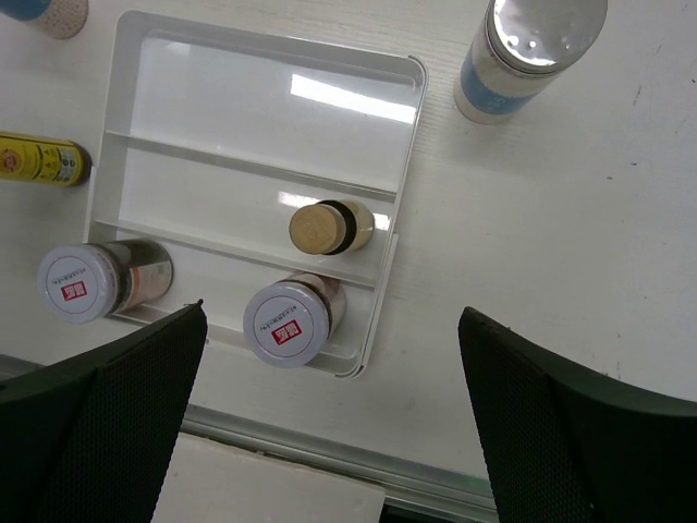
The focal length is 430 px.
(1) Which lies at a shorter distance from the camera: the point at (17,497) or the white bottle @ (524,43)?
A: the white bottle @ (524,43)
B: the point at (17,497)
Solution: B: the point at (17,497)
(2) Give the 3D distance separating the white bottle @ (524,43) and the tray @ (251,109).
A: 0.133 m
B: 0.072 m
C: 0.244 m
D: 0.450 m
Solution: C: 0.244 m
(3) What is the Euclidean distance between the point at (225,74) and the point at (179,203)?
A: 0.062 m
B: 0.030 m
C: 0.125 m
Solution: C: 0.125 m
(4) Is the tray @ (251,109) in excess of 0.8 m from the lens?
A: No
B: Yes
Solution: A: No
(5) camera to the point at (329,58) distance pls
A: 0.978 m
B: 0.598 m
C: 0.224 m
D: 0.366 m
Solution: D: 0.366 m
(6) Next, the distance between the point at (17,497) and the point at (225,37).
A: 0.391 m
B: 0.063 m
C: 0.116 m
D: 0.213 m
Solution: A: 0.391 m
